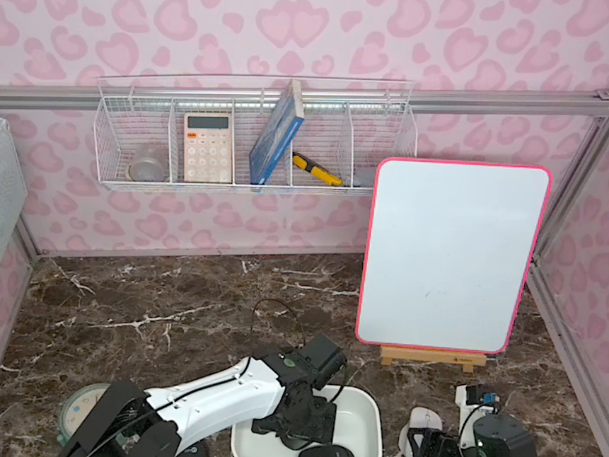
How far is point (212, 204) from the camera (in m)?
1.18
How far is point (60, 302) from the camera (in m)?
1.15
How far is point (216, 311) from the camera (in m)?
1.13
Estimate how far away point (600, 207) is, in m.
1.06
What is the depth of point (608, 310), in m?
1.05
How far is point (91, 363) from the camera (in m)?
1.04
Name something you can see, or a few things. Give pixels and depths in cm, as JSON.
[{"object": "white board pink frame", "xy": [448, 252], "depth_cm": 92.4}, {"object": "blue book", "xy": [272, 145], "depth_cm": 91.4}, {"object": "pink white calculator", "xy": [208, 153], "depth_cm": 96.8}, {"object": "clear tape roll", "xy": [143, 170], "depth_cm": 99.2}, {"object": "yellow utility knife", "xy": [301, 161], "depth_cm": 100.2}, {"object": "wooden easel stand", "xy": [388, 354], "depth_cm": 101.5}]
